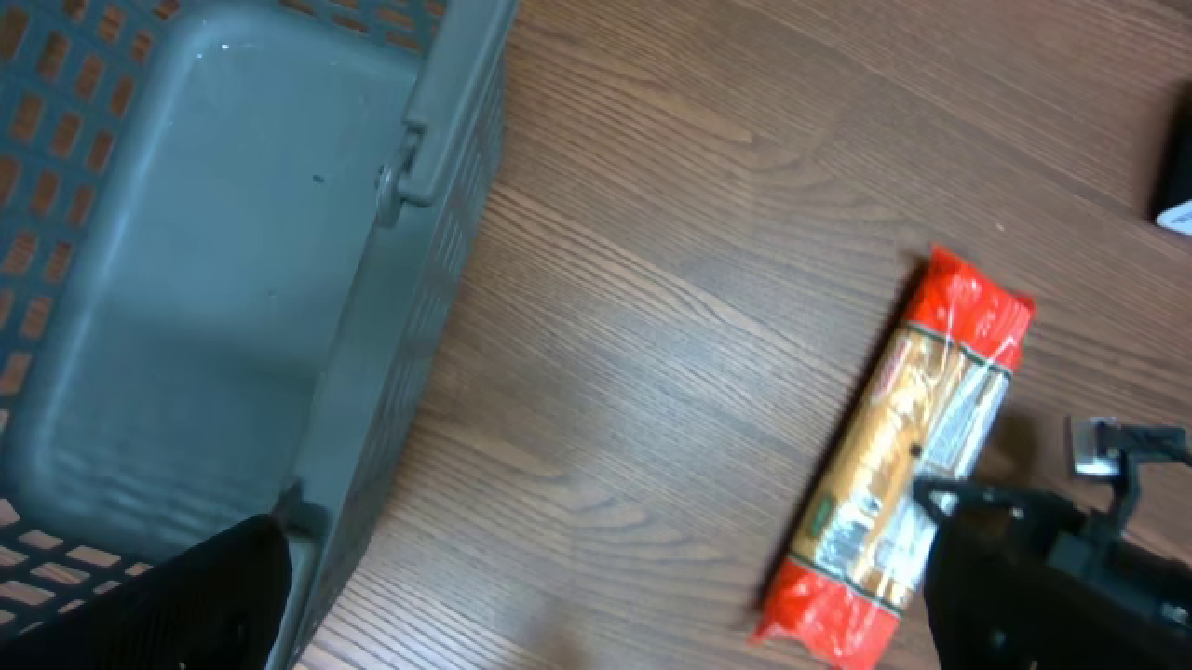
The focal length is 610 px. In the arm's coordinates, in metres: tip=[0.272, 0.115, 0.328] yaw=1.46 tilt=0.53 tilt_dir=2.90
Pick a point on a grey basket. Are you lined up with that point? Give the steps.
Grey basket: at (250, 140)
Going straight down, the gripper lands at: (560, 415)
Error right in the image ≈ -0.216 m
Error up in the image ≈ 0.186 m
Image right, in the arm's axes = (cos(yaw), sin(yaw)) = (cos(1.46), sin(1.46)) = (0.111, 0.994)
Image up, in the arm's axes = (-sin(yaw), cos(yaw)) = (-0.994, 0.111)
Move = error right × image right + error up × image up = -0.216 × (0.111, 0.994) + 0.186 × (-0.994, 0.111) = (-0.209, -0.194) m
Target = tip + move = (0.272, 0.115) + (-0.209, -0.194) = (0.063, -0.079) m
Length of the move = √((-0.209)² + (-0.194)²) = 0.285 m
Lined up (within 0.02 m)? 0.285 ≥ 0.02, so no
